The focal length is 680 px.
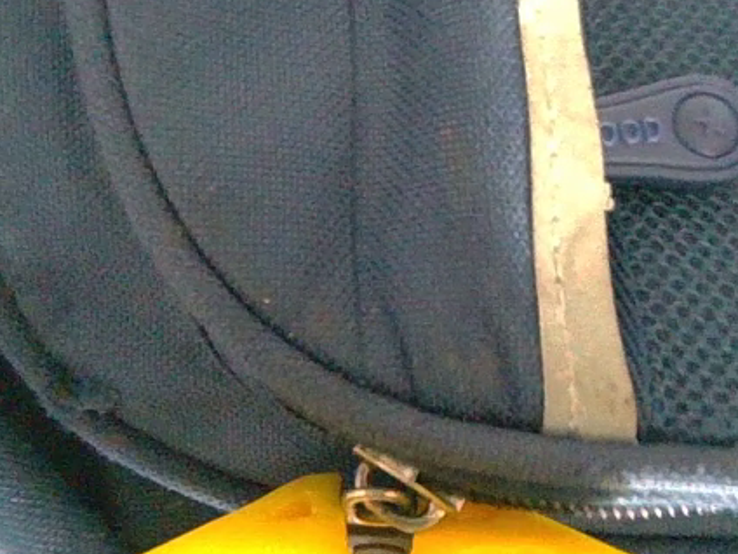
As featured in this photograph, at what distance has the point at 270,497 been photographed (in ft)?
0.27

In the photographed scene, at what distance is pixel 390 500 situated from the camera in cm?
7.9

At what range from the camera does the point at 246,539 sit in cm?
7.2

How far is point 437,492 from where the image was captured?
0.08 meters

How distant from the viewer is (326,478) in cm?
8.7

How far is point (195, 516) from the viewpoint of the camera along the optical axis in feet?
0.35

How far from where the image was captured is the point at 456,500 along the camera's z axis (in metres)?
0.08

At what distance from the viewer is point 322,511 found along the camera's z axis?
0.257ft
